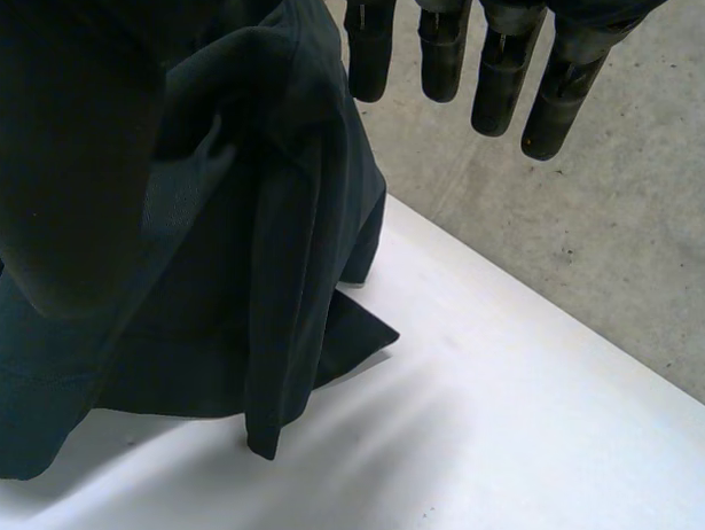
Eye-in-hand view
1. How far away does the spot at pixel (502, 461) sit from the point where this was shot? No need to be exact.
287 millimeters
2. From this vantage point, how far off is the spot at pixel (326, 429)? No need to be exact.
245 millimeters
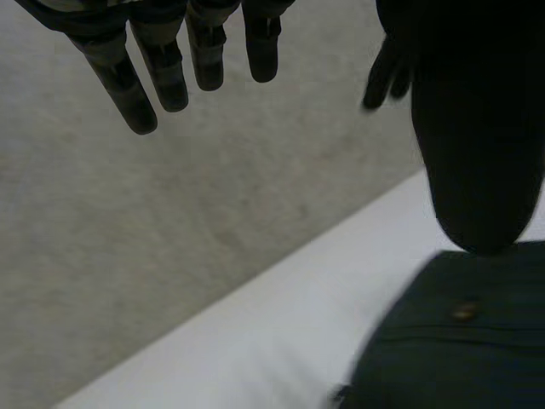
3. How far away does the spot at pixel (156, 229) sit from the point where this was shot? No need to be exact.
645 millimeters
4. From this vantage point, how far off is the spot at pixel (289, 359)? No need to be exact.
387 millimeters
